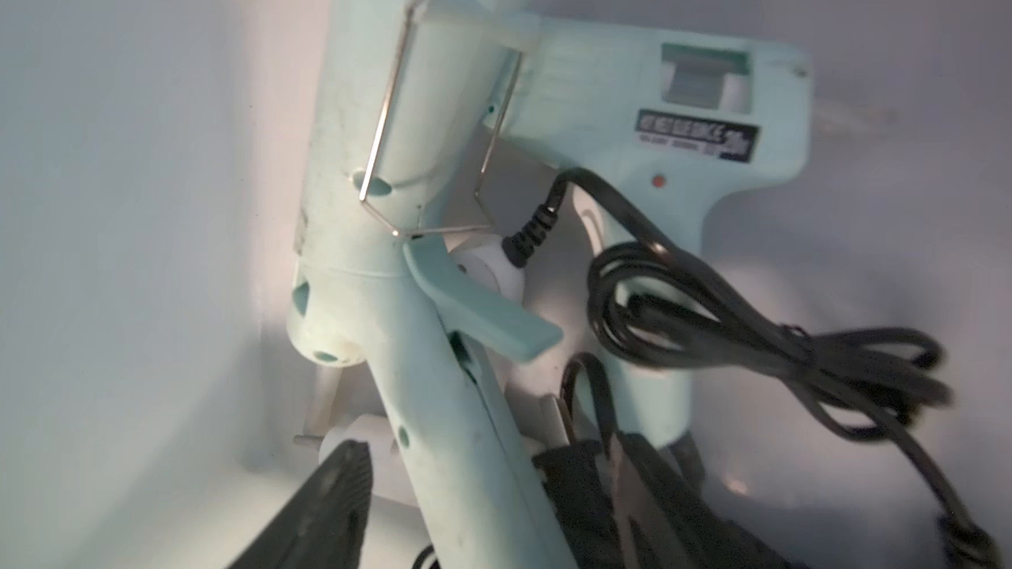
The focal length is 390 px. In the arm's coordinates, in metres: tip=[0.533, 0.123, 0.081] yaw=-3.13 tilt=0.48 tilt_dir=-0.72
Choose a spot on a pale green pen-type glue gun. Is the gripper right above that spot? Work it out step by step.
Pale green pen-type glue gun: pixel (679, 113)
Spot straight below the gripper: (550, 372)
Offset right in the picture ≈ 0.036 m
Offset up in the picture ≈ 0.082 m
Picture right, in the arm's axes = (cos(yaw), sin(yaw)) = (cos(-3.13), sin(-3.13)) = (-1.000, -0.012)
Picture up, in the arm's axes = (-sin(yaw), cos(yaw)) = (0.012, -1.000)
Move = offset right × picture right + offset up × picture up = 0.036 × (-1.000, -0.012) + 0.082 × (0.012, -1.000) = (-0.035, -0.082) m
Target = tip + move = (0.533, 0.123) + (-0.035, -0.082) = (0.498, 0.041) m
Length of the move = √((-0.035)² + (-0.082)²) = 0.089 m
Lined up (within 0.02 m)? 0.089 ≥ 0.02, so no
